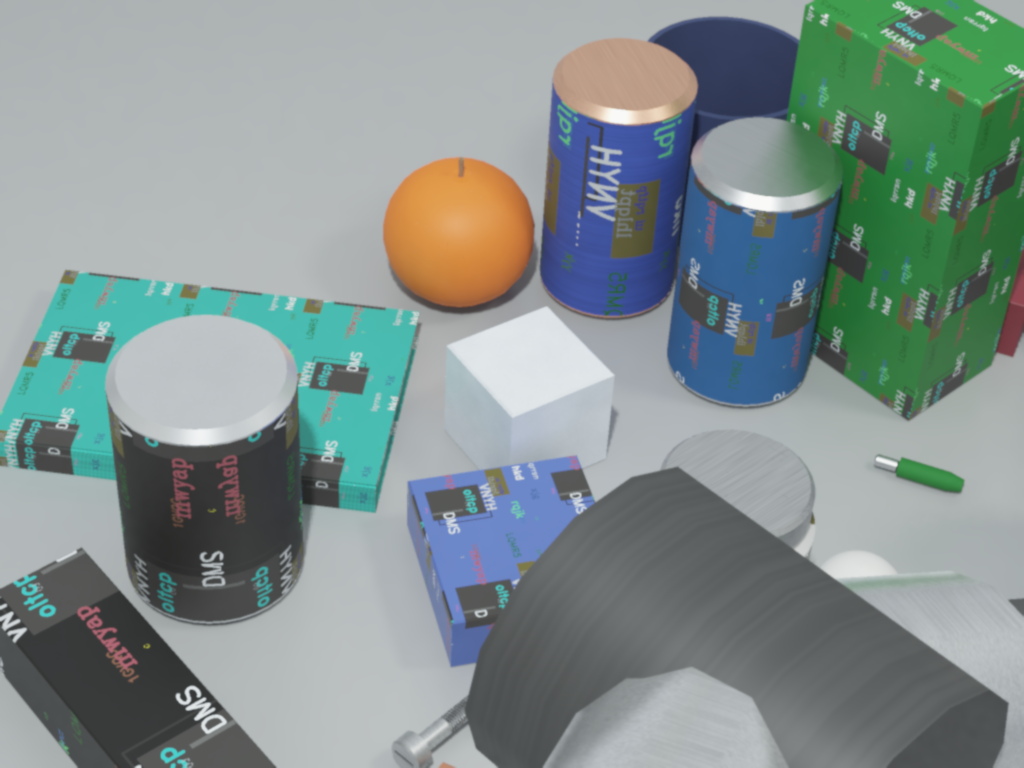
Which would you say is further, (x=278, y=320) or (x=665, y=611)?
(x=278, y=320)

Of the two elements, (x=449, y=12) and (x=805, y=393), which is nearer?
(x=805, y=393)

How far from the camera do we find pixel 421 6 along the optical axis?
3.978 ft

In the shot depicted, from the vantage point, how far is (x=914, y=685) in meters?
0.416

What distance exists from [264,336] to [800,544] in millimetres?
225

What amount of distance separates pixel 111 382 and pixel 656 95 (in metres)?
0.287

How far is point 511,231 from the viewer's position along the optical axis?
98.2cm

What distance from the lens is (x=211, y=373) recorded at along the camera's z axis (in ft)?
2.674

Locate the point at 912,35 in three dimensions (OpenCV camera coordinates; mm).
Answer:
(169, -147, 890)

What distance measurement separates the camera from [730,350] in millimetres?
949

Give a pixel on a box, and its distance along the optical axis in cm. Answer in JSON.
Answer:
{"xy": [915, 188], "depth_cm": 90.3}

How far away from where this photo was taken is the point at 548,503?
0.886 metres

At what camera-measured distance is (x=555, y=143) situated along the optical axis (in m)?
0.967

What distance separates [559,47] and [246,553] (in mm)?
453

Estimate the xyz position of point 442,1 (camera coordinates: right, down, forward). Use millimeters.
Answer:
(-40, -221, 1217)

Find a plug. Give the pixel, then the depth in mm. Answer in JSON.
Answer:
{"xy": [921, 473], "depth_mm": 938}

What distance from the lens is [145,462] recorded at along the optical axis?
805 millimetres

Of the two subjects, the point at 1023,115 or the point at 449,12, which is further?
the point at 449,12

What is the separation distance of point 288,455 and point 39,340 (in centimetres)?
19.4
